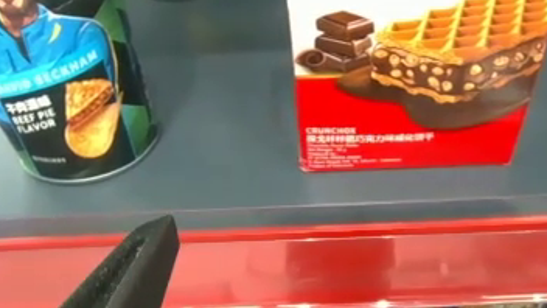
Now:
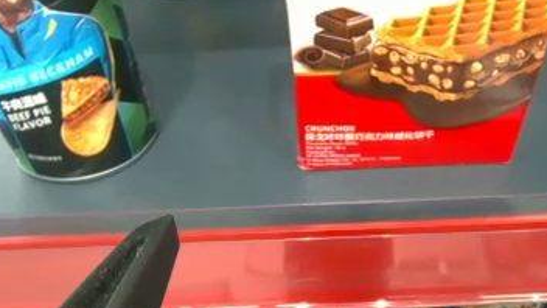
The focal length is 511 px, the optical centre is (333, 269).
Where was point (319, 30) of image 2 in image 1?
[320, 33]
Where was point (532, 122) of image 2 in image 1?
[532, 124]
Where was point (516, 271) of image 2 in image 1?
[516, 272]
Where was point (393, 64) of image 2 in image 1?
[393, 67]
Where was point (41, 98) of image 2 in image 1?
[45, 101]
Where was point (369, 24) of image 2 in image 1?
[369, 27]
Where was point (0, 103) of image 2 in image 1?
[5, 106]
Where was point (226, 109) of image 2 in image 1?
[228, 112]
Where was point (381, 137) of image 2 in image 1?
[382, 139]
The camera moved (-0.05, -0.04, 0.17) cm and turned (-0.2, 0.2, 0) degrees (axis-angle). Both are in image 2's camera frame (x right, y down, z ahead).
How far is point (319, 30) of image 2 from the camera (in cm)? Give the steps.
Same point in image 1: (320, 33)
Lens distortion: small
With the camera's turn undone = (320, 33) rotated by (0.2, -0.2, 0) degrees = (318, 31)
Shift in x = 318 − 319 = -1 px, too small to triangulate
Depth by eye ≈ 17.5 cm
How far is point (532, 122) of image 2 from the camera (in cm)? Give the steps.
Same point in image 1: (532, 124)
Lens distortion: small
With the camera's turn undone = (532, 124) rotated by (0.2, -0.2, 0) degrees = (530, 122)
Shift in x = 530 − 532 = -2 px, too small to triangulate
Depth by eye ≈ 24.4 cm
